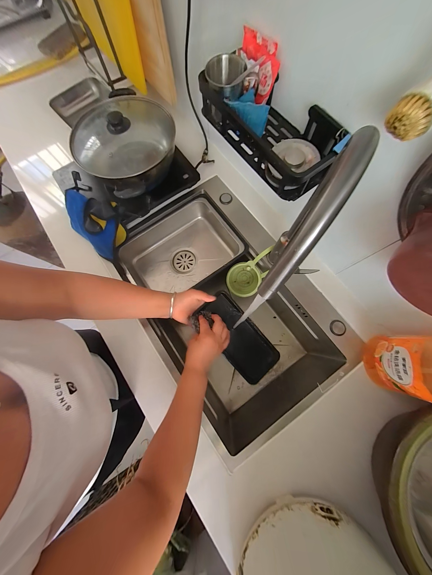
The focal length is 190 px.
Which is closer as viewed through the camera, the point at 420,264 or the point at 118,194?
the point at 420,264

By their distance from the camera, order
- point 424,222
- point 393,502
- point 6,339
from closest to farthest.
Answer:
1. point 6,339
2. point 424,222
3. point 393,502

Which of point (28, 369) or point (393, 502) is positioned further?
point (393, 502)

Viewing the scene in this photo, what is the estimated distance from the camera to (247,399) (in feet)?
1.999

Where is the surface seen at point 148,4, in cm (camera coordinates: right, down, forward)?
(-16.1, -67.3, 45.0)

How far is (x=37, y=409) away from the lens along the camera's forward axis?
0.673 feet

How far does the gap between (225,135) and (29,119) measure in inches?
62.33

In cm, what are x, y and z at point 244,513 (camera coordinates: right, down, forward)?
(7.3, 58.1, 48.7)

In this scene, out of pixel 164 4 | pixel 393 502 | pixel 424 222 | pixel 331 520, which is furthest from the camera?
pixel 164 4

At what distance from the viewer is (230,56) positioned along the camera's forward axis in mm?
330

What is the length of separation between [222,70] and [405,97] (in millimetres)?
308

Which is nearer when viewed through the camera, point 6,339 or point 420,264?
point 6,339

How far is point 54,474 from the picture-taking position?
7.31 inches

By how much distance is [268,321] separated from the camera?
684mm

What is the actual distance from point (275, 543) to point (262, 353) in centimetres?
37.2

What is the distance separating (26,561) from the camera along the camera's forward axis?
142 mm

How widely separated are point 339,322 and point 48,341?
0.590m

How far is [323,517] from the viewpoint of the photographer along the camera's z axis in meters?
0.334

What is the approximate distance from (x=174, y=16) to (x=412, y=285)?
2.453ft

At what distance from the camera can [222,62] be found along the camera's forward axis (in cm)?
33.7

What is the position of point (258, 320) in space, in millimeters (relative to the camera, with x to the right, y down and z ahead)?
(157, 120, 695)

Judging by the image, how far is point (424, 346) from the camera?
0.362 metres

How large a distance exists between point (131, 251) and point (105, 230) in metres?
0.115
